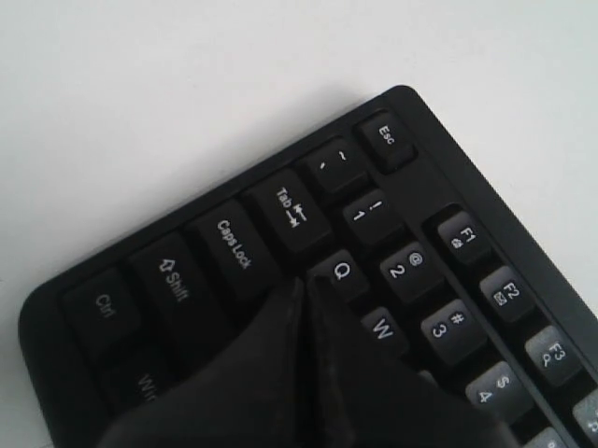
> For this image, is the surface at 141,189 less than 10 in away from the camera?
yes
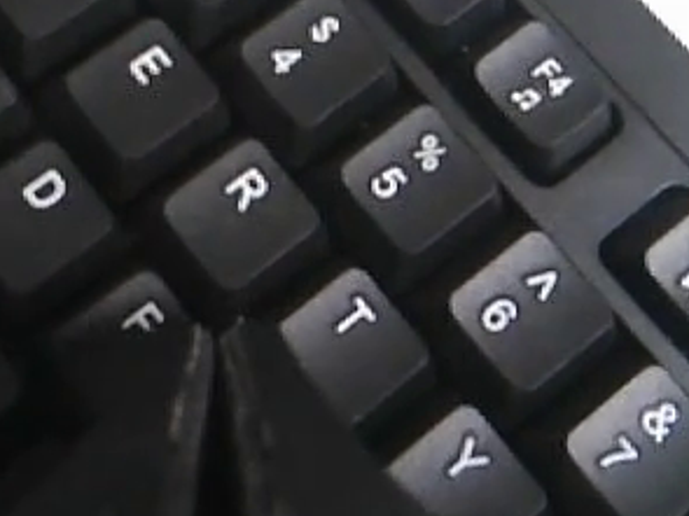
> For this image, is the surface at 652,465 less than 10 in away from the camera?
yes
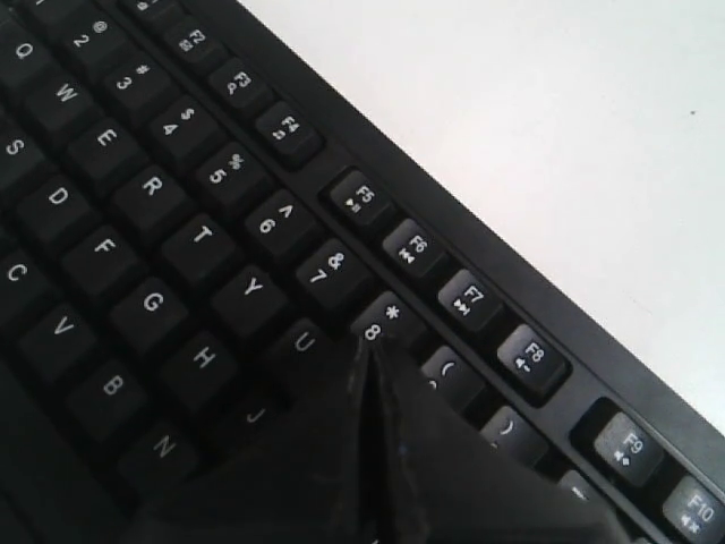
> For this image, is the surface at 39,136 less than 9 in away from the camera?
yes
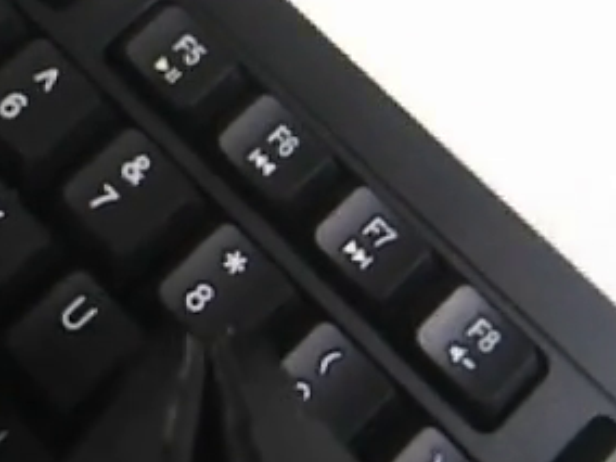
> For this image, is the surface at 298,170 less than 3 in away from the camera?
no
